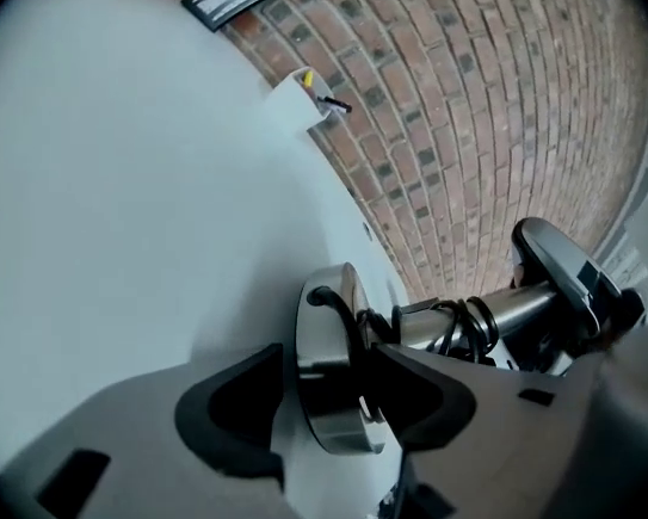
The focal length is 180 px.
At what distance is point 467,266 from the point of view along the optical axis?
74.5 centimetres

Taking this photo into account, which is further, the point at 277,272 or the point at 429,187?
the point at 429,187

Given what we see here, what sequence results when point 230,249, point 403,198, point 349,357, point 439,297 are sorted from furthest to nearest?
point 439,297 > point 403,198 > point 230,249 > point 349,357

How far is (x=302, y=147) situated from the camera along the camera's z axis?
11.70 inches

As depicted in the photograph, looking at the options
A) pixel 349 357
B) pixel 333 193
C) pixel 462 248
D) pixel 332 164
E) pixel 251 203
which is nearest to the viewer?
pixel 349 357

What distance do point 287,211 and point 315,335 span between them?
0.141 meters

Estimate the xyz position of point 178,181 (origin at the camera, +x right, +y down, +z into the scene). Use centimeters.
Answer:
(-9.3, -4.9, 9.2)

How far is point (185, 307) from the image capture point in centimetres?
7.8

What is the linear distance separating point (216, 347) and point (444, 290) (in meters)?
1.148

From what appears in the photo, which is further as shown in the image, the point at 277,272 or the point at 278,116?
the point at 278,116

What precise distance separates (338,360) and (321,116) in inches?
13.04

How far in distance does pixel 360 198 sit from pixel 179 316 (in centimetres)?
51.1

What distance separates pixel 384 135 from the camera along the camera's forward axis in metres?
0.362

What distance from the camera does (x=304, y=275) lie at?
0.177m

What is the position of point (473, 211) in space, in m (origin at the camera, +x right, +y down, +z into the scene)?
(0.513, -0.165, 0.504)

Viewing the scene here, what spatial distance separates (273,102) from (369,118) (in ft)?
0.724

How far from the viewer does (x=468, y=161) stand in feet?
1.245

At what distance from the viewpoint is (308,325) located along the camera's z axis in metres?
0.091

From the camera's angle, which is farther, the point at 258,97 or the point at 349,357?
the point at 258,97

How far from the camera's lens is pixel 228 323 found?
95 millimetres

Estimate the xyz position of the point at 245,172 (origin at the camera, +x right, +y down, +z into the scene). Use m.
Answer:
(-0.073, -0.080, 0.150)

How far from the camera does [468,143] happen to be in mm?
342

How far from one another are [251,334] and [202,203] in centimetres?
9.2
